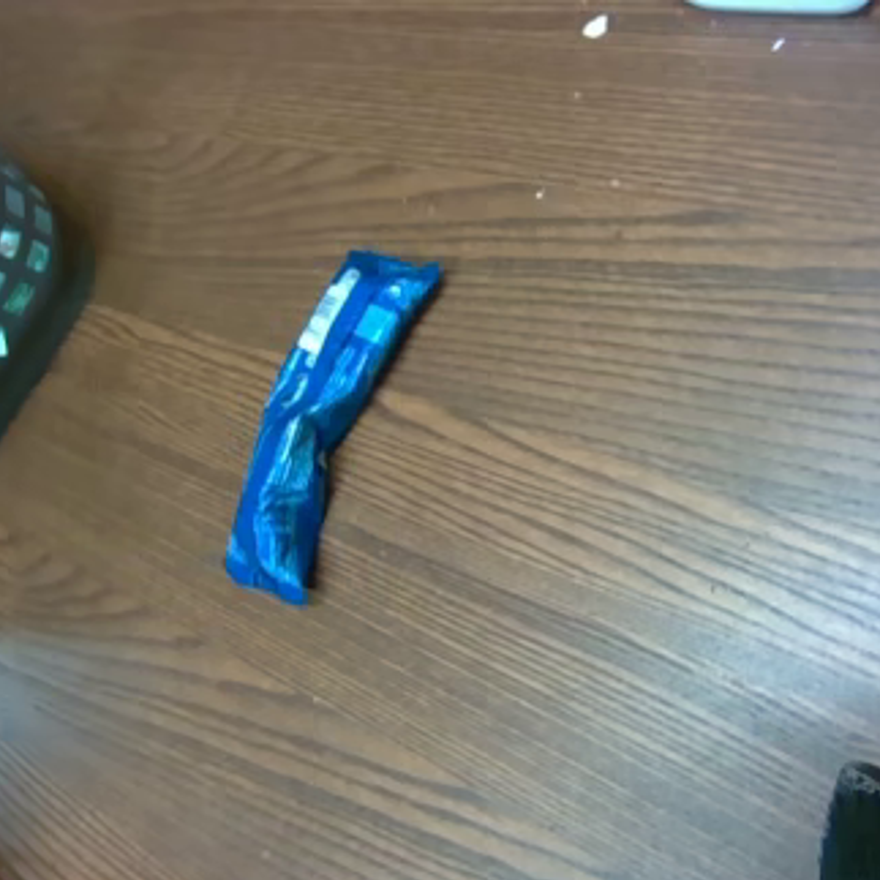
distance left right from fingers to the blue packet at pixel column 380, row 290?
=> Left: 9 millimeters.
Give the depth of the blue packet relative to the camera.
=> Around 446 millimeters.
